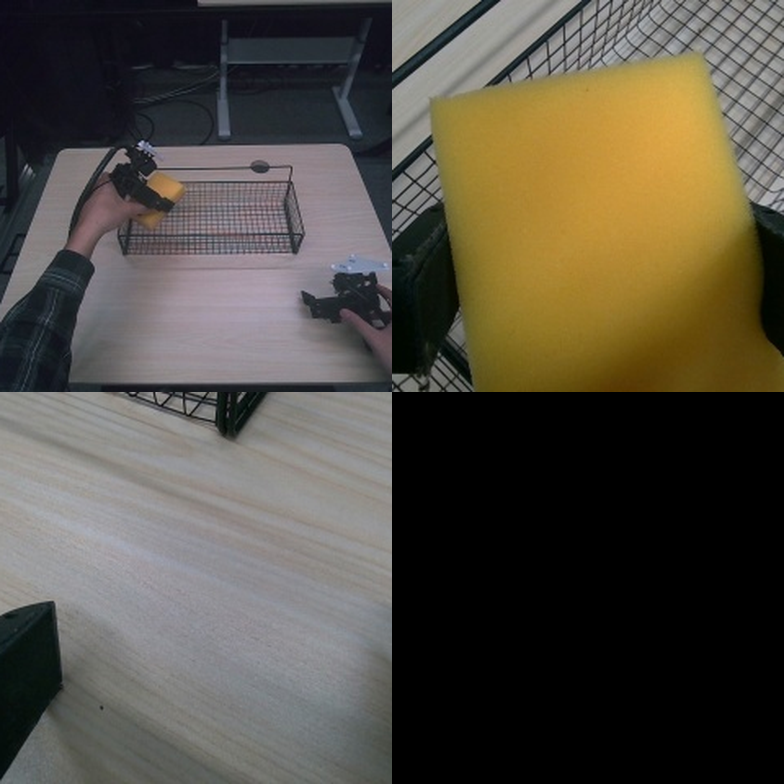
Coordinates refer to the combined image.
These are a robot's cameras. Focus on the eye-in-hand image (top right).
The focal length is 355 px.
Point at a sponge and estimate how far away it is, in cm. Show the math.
Location: (603, 237)
Edge pixels: (454, 269), (754, 220)
Size in the image = √((754 - 454)² + (269 - 220)²) = 304 px
True size ≈ 6.9 cm
Distance = focal length · true size / size in the image = 355 · 6.9 / 304 = 8.1 cm
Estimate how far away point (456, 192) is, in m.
0.077
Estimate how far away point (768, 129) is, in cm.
23.9
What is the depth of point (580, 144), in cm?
7.9
